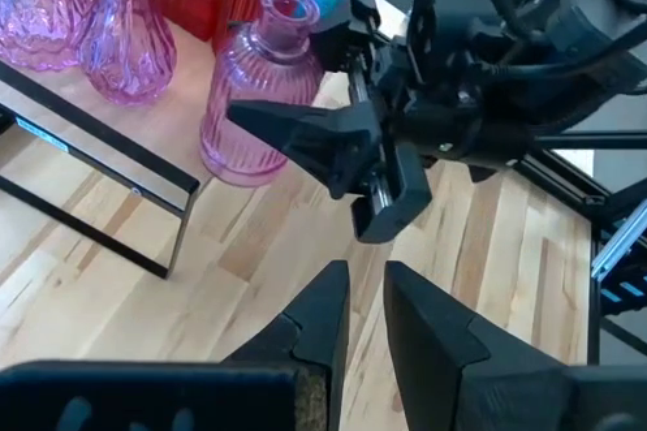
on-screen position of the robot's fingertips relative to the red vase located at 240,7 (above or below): Below.
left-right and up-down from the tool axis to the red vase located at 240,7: Left by 8.0 cm; up by 8.8 cm.
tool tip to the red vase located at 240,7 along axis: 24.4 cm.
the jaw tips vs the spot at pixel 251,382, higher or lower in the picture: Higher.
